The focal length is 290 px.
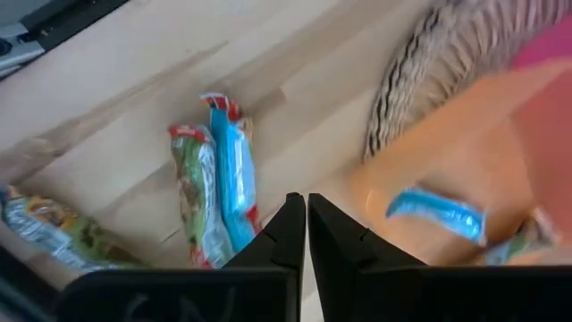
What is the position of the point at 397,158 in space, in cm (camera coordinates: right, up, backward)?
(9.8, 0.1, -25.3)

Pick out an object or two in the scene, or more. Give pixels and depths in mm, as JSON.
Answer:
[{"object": "orange bin", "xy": [465, 153], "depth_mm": 273}]

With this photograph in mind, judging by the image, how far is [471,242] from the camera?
30.1cm

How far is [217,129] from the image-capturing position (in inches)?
7.57

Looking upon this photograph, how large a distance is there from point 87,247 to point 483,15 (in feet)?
1.15

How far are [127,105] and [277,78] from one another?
10.5 centimetres

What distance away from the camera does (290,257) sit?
0.203 feet

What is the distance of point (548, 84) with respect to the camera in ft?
0.73

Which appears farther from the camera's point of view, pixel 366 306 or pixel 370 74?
pixel 370 74

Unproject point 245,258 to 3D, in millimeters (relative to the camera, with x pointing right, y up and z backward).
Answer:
(-8, -21, -61)

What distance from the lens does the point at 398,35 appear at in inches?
9.09

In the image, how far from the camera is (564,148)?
24.7 centimetres

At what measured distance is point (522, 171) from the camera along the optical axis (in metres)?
0.29

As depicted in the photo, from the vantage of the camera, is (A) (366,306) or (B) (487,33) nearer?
(A) (366,306)

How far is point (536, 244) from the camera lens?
0.963 ft

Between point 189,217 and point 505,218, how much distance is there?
1.037ft

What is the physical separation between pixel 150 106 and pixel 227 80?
5.5 cm
